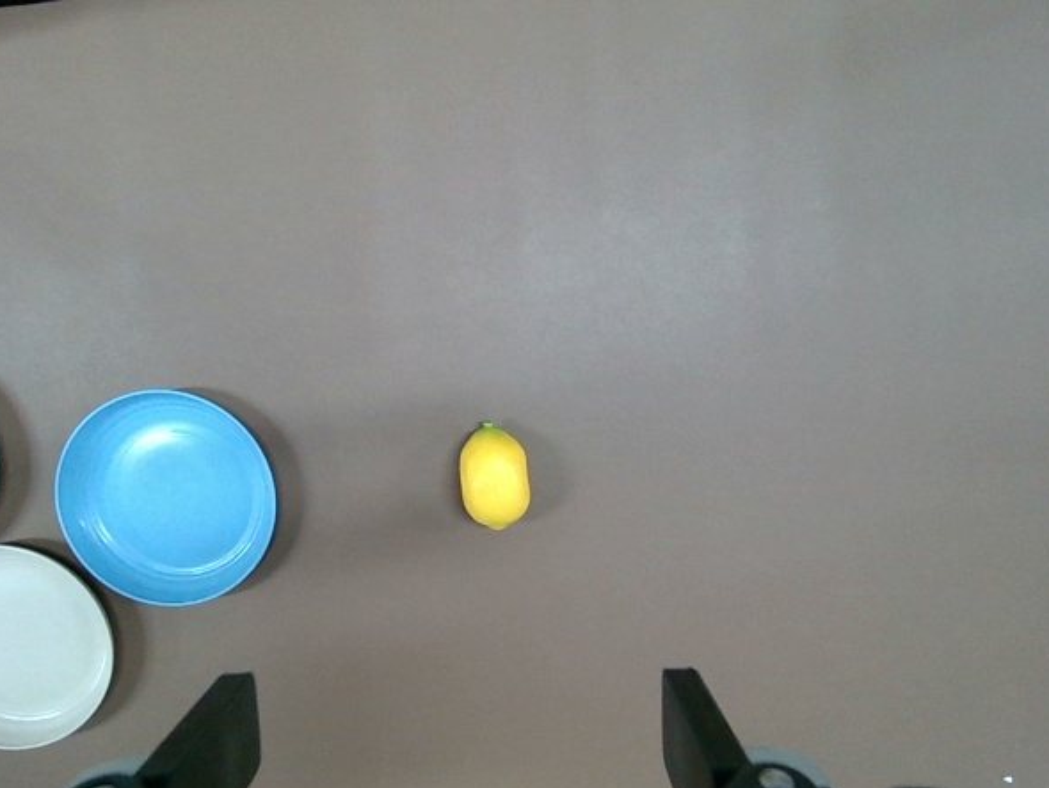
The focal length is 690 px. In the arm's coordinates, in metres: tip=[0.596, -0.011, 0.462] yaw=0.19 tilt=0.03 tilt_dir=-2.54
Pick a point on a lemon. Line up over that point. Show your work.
Lemon: pixel (493, 461)
Where the gripper would land: (503, 435)
Error right in the picture ≈ -0.008 m
Error up in the picture ≈ -0.020 m
Picture right, in the arm's axes = (cos(yaw), sin(yaw)) = (cos(0.19), sin(0.19)) = (0.982, 0.189)
Picture up, in the arm's axes = (-sin(yaw), cos(yaw)) = (-0.189, 0.982)
Move = error right · picture right + error up · picture up = -0.008 · (0.982, 0.189) + (-0.020) · (-0.189, 0.982) = (-0.004, -0.021) m
Target = tip + move = (0.596, -0.011) + (-0.004, -0.021) = (0.592, -0.032) m
Length of the move = √((-0.004)² + (-0.021)²) = 0.021 m
Lined up already (within 0.02 m)? 0.021 ≥ 0.02, so no
